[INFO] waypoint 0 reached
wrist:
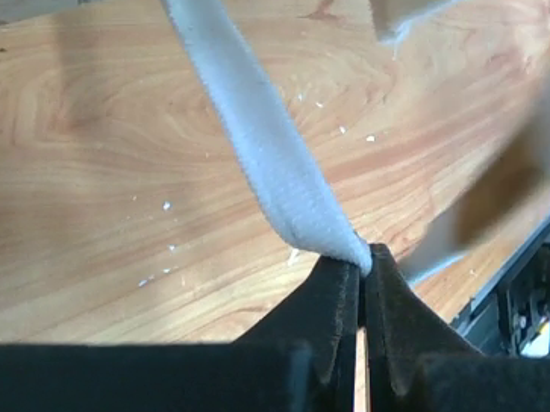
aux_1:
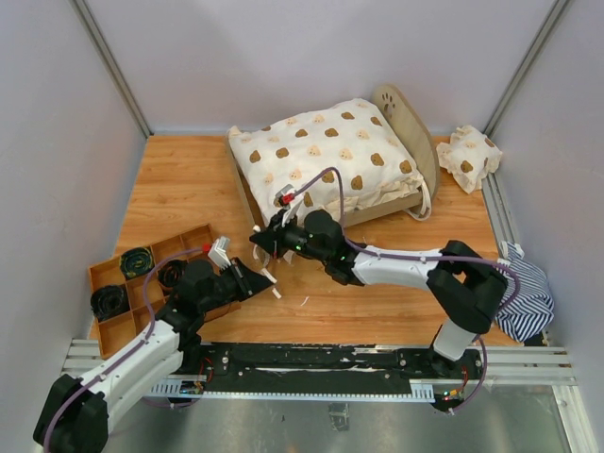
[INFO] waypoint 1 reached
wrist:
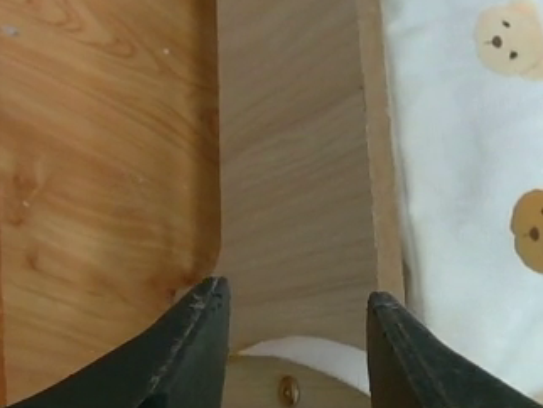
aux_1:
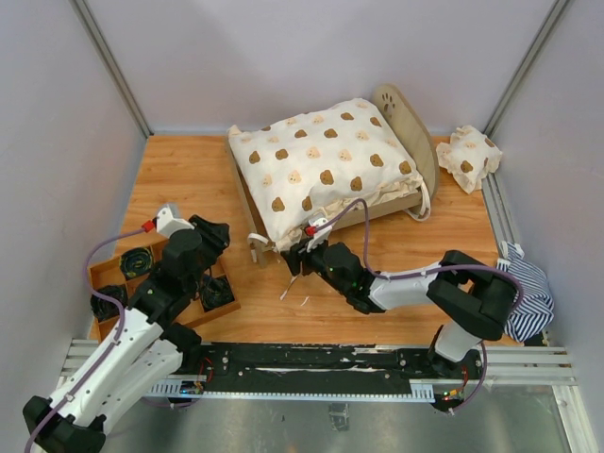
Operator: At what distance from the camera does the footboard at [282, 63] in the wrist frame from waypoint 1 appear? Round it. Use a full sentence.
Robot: Along the camera's viewing axis, the footboard at [282, 63] in the wrist frame from waypoint 1 is 29 centimetres out.
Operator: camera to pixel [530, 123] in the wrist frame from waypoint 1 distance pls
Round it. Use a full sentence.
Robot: Pixel [530, 123] in the wrist frame from waypoint 1 appears at a camera distance of 26 centimetres.
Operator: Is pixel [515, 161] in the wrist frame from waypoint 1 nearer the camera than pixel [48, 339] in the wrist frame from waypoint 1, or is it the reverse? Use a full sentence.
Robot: Between pixel [515, 161] in the wrist frame from waypoint 1 and pixel [48, 339] in the wrist frame from waypoint 1, the one closer to the camera is pixel [515, 161] in the wrist frame from waypoint 1.
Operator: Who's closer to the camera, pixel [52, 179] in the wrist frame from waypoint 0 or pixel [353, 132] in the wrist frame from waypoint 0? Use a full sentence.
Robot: The nearer to the camera, of pixel [52, 179] in the wrist frame from waypoint 0 and pixel [353, 132] in the wrist frame from waypoint 0, is pixel [52, 179] in the wrist frame from waypoint 0.
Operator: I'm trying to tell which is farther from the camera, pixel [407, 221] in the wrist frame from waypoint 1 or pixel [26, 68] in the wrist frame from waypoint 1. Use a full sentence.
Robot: Ranking pixel [407, 221] in the wrist frame from waypoint 1 and pixel [26, 68] in the wrist frame from waypoint 1 by depth, the farther comes out as pixel [26, 68] in the wrist frame from waypoint 1.
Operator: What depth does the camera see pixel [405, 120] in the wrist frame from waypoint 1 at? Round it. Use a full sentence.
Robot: The distance between the lens and pixel [405, 120] in the wrist frame from waypoint 1 is 27 centimetres.
